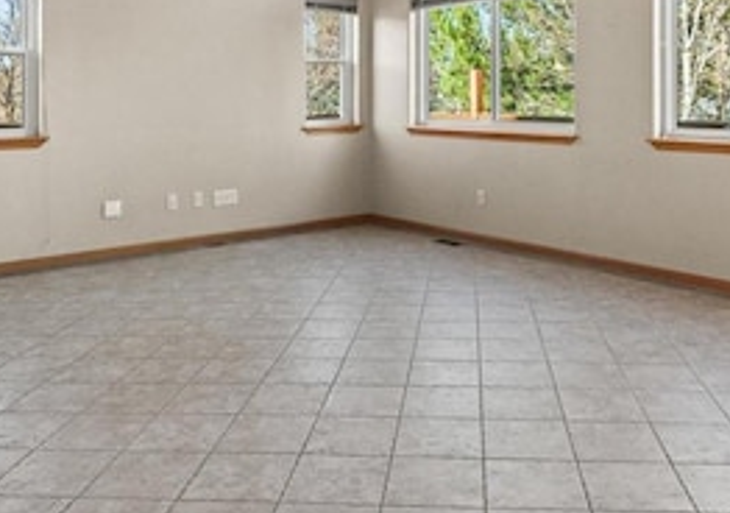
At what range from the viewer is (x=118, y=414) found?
3.18 metres

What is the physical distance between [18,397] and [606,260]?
3.56 meters

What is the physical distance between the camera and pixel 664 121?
4899 millimetres

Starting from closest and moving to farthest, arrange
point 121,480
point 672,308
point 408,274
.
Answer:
point 121,480
point 672,308
point 408,274

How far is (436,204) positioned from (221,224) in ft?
5.65

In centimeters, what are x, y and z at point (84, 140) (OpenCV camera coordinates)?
(-191, -84, 564)

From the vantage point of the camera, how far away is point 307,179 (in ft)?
22.4

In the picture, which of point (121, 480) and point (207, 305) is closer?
point (121, 480)

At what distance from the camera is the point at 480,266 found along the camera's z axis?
5.48 metres

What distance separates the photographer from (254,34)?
6.28 m

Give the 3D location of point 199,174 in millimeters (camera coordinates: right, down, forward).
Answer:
(-1244, -667, 6206)

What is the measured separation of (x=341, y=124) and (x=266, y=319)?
303 cm

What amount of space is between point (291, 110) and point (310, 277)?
1908 mm

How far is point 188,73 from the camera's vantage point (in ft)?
19.7

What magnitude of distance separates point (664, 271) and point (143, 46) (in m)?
3.91

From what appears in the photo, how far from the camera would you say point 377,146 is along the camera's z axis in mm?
7112

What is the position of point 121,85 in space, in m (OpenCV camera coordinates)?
(-1.71, -1.25, 5.71)

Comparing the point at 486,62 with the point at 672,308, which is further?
the point at 486,62

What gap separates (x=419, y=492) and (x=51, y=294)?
124 inches

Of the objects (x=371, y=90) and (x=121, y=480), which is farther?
(x=371, y=90)

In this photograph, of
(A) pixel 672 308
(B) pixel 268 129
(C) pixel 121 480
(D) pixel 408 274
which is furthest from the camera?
(B) pixel 268 129

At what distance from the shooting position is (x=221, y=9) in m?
6.07

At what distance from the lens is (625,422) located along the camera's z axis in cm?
296
